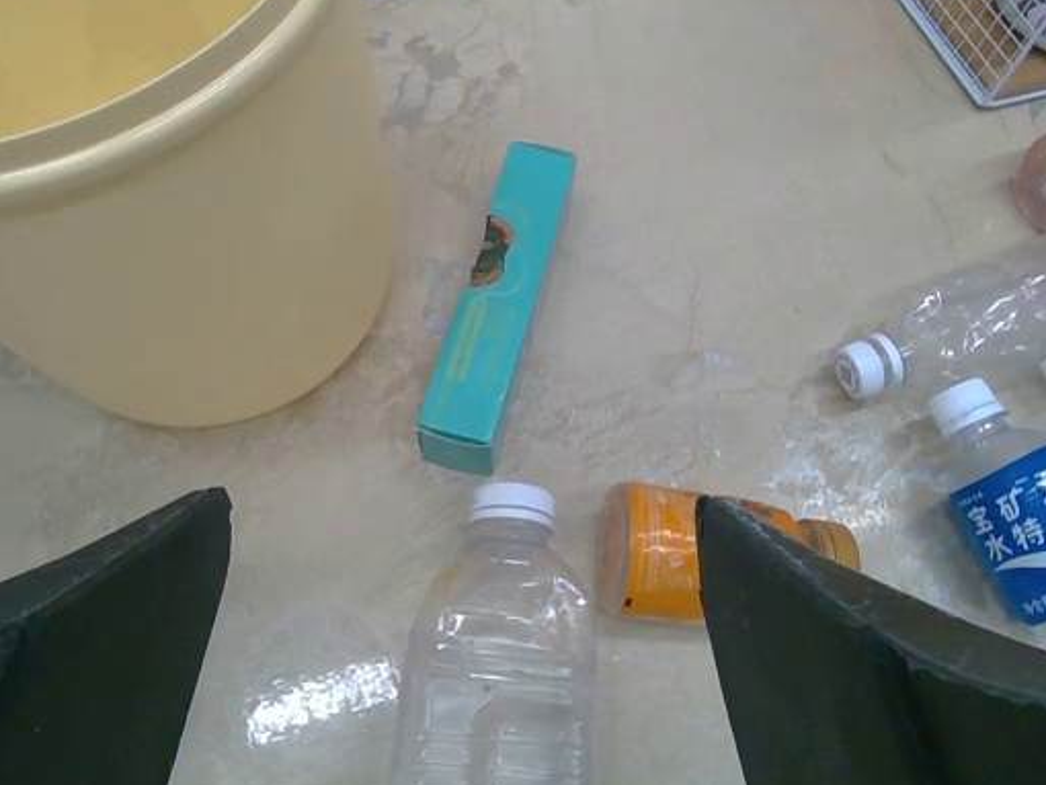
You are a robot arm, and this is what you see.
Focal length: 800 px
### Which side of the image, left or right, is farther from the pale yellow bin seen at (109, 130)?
right

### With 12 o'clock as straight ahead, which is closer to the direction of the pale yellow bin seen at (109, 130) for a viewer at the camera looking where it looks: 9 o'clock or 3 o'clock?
9 o'clock

